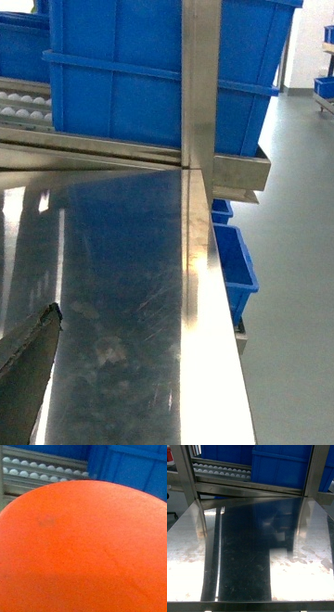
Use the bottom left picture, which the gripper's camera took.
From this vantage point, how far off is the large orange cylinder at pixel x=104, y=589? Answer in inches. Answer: around 2.4 inches
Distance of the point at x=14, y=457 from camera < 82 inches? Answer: yes
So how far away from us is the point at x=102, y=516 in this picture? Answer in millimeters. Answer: around 71 millimeters
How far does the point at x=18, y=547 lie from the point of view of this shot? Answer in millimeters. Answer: around 63 millimeters
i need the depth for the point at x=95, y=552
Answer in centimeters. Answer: around 6.7 centimeters
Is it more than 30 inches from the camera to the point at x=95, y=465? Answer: yes
